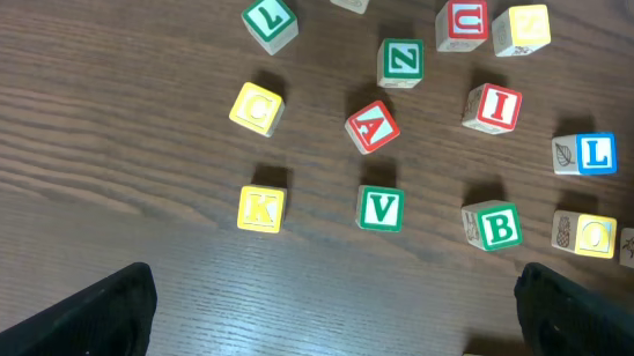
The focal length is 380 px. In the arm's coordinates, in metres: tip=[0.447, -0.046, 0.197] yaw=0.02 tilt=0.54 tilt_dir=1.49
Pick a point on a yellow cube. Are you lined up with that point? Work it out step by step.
Yellow cube: at (524, 29)
Spot straight below the gripper: (314, 216)
Error right in the image ≈ 0.155 m
Error up in the image ≈ 0.143 m
Image right, in the arm's axes = (cos(yaw), sin(yaw)) = (cos(0.02), sin(0.02)) = (1.000, 0.020)
Image up, in the arm's axes = (-sin(yaw), cos(yaw)) = (-0.020, 1.000)
Move = error right × image right + error up × image up = 0.155 × (1.000, 0.020) + 0.143 × (-0.020, 1.000) = (0.152, 0.146) m
New position = tip + move = (0.447, -0.046) + (0.152, 0.146) = (0.599, 0.100) m
Distance to move = √(0.152² + 0.146²) = 0.211 m
Lined up (within 0.02 m)? 0.211 ≥ 0.02, so no
